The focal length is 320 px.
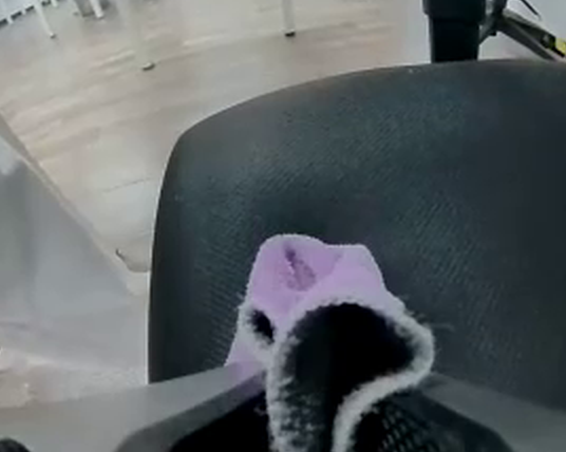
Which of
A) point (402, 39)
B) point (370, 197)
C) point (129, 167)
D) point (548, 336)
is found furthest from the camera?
point (129, 167)

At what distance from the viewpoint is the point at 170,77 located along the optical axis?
4.224 feet

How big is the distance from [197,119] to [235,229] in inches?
39.86

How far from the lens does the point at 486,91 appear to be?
0.186 m

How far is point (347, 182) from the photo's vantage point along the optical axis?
6.39 inches

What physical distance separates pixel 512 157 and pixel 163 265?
0.212 metres

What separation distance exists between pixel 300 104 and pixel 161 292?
14.0cm

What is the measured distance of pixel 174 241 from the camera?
173 mm

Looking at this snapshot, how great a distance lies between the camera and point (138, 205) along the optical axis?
857 millimetres

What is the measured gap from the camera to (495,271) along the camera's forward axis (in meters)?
0.126

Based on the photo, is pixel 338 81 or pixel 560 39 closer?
pixel 338 81

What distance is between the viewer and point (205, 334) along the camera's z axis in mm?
141

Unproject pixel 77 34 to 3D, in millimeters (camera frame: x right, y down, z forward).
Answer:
(-1647, -1431, 2030)

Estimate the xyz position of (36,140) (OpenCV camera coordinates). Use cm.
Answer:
(-106.5, -34.2, 117.8)

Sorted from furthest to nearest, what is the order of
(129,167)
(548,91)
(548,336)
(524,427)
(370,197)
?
1. (129,167)
2. (548,91)
3. (370,197)
4. (548,336)
5. (524,427)

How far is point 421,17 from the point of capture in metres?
0.405

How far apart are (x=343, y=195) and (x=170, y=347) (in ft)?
0.372

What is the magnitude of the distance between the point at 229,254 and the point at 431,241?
3.87 inches

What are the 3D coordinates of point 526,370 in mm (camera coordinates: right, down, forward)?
(97, 62, 101)

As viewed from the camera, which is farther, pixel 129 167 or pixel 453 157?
pixel 129 167

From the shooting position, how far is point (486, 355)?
0.355 feet

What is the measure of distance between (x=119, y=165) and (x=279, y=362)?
1058 mm

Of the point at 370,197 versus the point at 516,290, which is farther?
the point at 370,197
